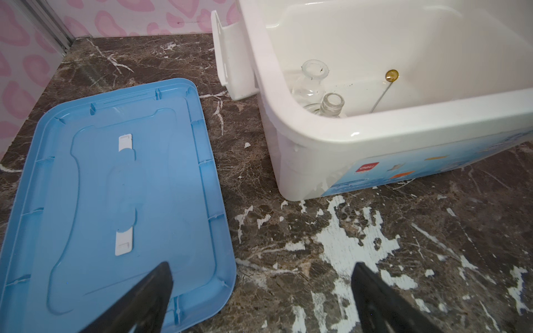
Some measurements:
Would lifting the white storage box @ (454, 112) straight up in the picture leave it on the left side of the image?
1. yes
2. no
Answer:
2. no
To spot the blue lid @ (119, 205) near the beginning of an edge-to-edge sweep of the photo, should the sweep begin at the right or left edge?
1. left
2. right
Answer:
1. left
